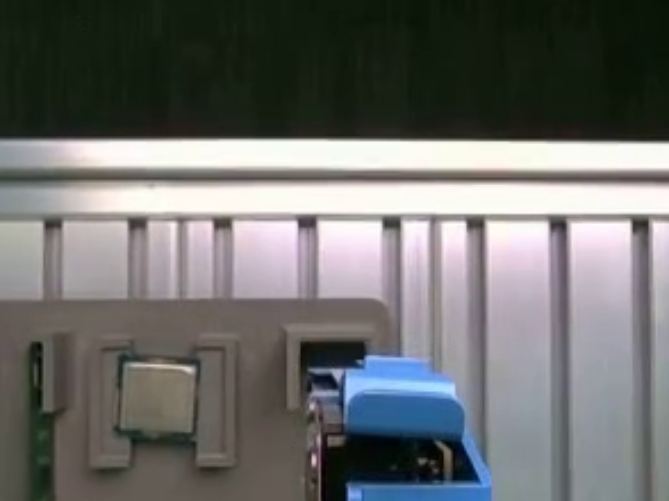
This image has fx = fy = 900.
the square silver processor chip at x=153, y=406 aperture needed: 0.034 m
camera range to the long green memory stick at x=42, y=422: 0.395 m
